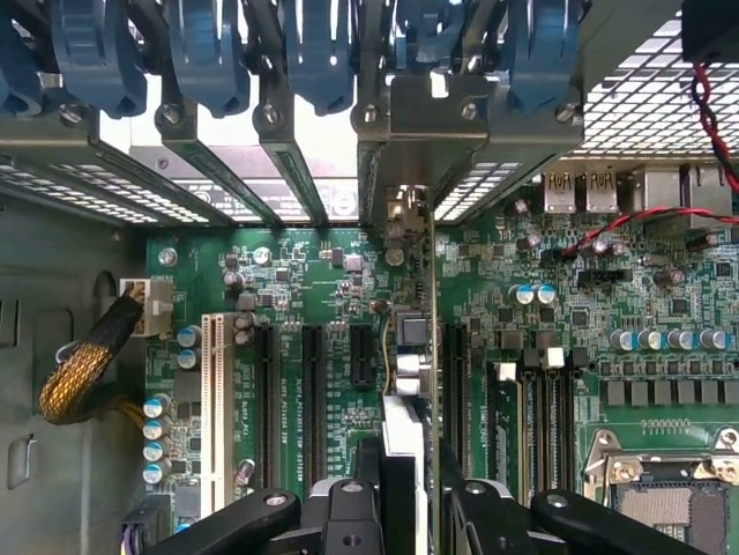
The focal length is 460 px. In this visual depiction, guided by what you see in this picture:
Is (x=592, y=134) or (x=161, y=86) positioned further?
(x=592, y=134)

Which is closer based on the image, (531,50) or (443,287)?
(531,50)

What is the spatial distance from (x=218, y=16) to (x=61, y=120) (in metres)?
0.042

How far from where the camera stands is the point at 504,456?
200mm

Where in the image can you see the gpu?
(405, 347)

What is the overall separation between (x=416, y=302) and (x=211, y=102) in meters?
0.135

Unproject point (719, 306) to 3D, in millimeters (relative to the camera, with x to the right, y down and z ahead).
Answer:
(160, 11, 205)

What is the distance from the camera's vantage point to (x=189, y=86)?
8.2 cm

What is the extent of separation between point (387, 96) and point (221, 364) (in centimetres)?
13.7

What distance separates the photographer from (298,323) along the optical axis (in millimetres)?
202

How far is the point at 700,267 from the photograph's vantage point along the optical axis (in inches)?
8.09

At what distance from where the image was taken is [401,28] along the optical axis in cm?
8.7

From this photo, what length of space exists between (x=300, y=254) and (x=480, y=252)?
8.1 centimetres

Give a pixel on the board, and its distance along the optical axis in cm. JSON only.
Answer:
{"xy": [311, 272], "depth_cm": 20.3}

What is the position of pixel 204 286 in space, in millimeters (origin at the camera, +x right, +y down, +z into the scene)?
(-73, 1, 202)

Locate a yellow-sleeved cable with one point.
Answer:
(86, 364)

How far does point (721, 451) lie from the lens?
0.201 meters

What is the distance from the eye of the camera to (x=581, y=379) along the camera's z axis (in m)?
0.203

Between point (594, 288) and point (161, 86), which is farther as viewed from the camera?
point (594, 288)

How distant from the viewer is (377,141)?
0.314 feet
